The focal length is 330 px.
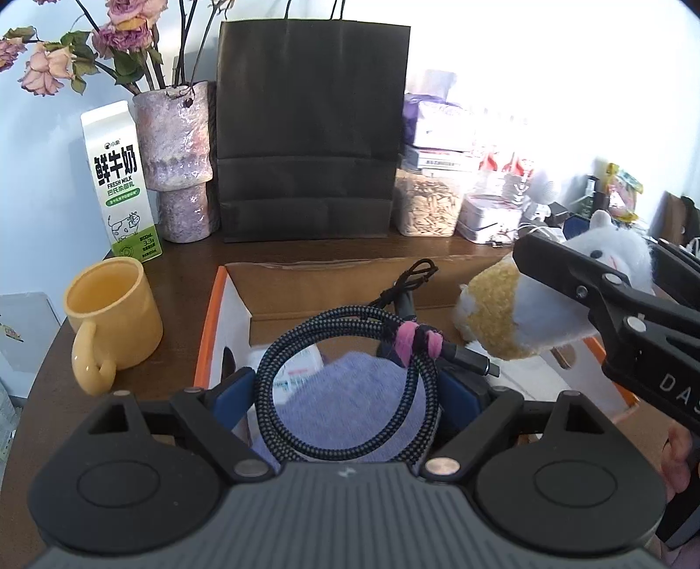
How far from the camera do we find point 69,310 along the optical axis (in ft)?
0.711

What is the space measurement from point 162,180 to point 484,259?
16.76 inches

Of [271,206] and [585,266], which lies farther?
[271,206]

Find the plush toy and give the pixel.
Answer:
(495,315)

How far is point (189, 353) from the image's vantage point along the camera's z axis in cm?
29.4

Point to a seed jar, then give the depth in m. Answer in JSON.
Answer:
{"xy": [427, 205], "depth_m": 0.484}

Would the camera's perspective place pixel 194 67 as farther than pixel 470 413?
Yes

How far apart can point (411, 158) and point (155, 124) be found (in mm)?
352

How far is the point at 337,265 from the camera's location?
314 millimetres

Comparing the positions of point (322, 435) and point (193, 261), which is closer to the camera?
point (322, 435)

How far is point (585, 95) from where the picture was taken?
0.489m

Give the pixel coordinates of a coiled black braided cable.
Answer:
(346,315)

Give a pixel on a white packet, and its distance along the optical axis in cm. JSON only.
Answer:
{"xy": [298, 372], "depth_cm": 23.3}

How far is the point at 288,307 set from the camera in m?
0.335

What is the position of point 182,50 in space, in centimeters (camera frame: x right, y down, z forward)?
(-20.1, -29.6, 27.9)

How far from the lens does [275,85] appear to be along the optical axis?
14.08 inches

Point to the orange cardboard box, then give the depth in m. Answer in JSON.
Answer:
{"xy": [210, 315], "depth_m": 0.237}

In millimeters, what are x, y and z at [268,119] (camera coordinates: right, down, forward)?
(-104, -229, 382)

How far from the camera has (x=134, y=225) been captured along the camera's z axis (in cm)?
37.7

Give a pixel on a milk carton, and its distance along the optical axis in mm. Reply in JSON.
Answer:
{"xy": [120, 184], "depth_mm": 334}

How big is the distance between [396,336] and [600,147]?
837 millimetres

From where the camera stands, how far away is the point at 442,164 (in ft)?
1.347

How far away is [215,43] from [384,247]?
0.419m
